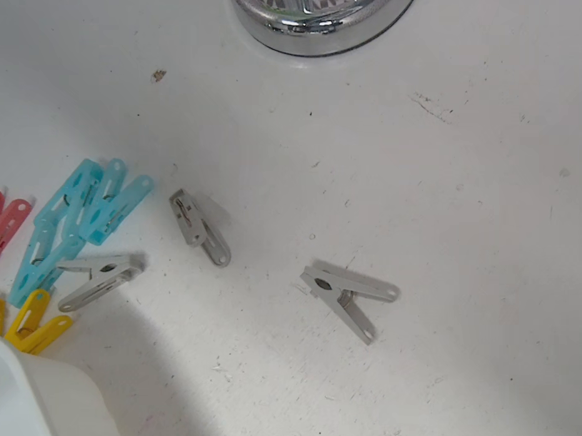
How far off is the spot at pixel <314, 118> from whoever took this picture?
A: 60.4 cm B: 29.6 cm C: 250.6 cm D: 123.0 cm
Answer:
B
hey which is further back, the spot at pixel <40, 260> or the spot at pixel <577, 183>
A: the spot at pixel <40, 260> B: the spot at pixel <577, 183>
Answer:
A
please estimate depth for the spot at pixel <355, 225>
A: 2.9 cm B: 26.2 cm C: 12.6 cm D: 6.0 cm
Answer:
B
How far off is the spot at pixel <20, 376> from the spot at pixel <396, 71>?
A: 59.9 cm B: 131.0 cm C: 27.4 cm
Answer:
C
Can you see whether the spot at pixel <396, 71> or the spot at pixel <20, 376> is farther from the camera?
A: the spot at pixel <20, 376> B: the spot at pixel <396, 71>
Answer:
B
